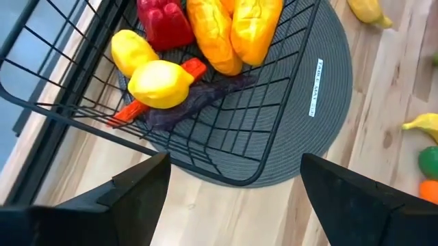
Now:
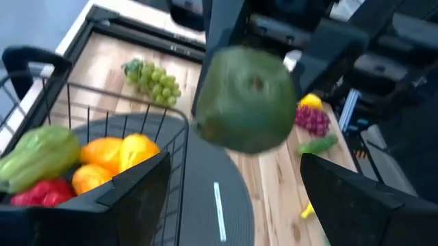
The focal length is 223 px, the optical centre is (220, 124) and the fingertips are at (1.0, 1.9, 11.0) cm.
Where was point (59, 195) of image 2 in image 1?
[178, 8]
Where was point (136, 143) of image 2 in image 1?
out of view
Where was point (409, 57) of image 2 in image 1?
out of view
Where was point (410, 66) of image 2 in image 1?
out of view
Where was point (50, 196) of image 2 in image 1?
[170, 6]
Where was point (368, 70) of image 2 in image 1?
out of view
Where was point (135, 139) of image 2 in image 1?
out of view
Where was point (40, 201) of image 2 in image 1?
[162, 7]
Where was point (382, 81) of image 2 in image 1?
out of view
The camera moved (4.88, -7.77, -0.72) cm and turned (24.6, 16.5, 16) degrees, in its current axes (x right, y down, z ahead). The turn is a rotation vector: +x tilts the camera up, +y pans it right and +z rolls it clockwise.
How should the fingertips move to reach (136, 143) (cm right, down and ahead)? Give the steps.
Same point in image 1: out of view, so can't triangulate
Estimated depth: about 30.1 cm
Right of the camera = (x - centre x) * depth / focal length = (136 - 220) * 30.1 / 223 = -11.3 cm
Down from the camera = (y - centre y) * depth / focal length = (143 - 124) * 30.1 / 223 = 2.6 cm
Offset = (right, down, depth) - fingertips = (-11.3, 2.6, 30.1) - (1.0, 1.9, 11.0) = (-12.3, 0.7, 19.1) cm
Between the fingers? no
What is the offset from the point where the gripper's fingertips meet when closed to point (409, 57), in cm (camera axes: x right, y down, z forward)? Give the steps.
Same point in image 1: out of view, so can't triangulate
Estimated depth: about 14.9 cm
Right of the camera: about 12.9 cm
Down from the camera: about -4.6 cm
Offset = (right, down, depth) - fingertips = (12.9, -4.6, 14.9) - (1.0, 1.9, 11.0) = (11.9, -6.5, 3.9) cm
Between the fingers? no
